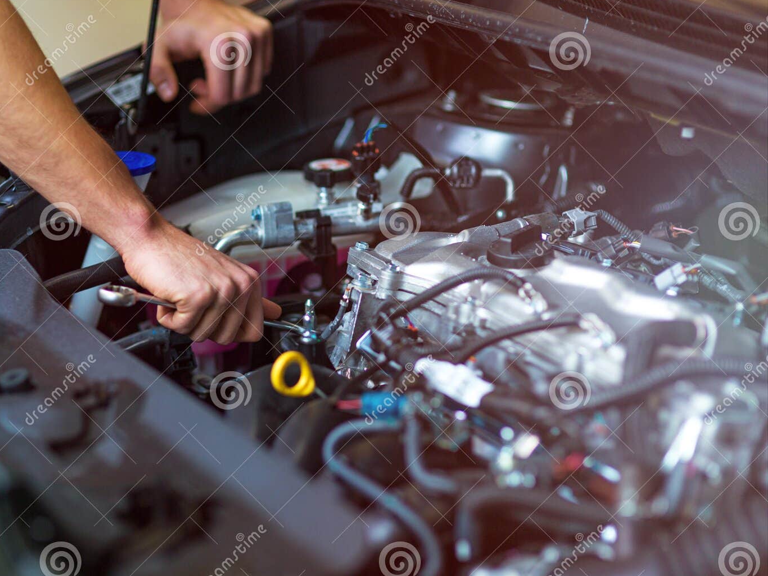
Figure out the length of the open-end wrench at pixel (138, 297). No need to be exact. That's around 155 millimetres.
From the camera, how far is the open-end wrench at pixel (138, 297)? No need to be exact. Around 711 millimetres.
